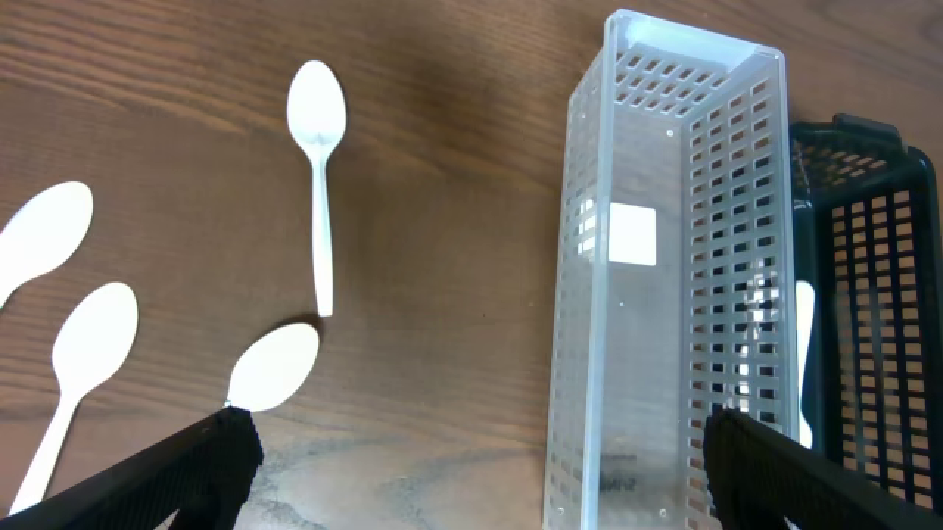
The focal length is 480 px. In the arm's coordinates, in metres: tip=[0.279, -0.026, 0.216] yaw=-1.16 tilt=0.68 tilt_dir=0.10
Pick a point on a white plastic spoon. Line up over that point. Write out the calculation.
White plastic spoon: at (44, 230)
Going straight down, the gripper lands at: (388, 378)
Offset right in the picture: about -0.205 m
Offset up in the picture: about 0.085 m
Picture right, in the arm's axes = (cos(yaw), sin(yaw)) = (cos(-1.16), sin(-1.16)) = (0.399, -0.917)
Picture up, in the arm's axes = (-sin(yaw), cos(yaw)) = (0.917, 0.399)
Move = offset right * picture right + offset up * picture up = -0.205 * (0.399, -0.917) + 0.085 * (0.917, 0.399) = (-0.004, 0.222) m
Goal = tip + move = (0.279, -0.026) + (-0.004, 0.222) = (0.275, 0.196) m
Distance to move = sqrt((-0.004)^2 + 0.222^2) = 0.222 m
Lined up already (within 0.02 m)? 0.222 >= 0.02, so no
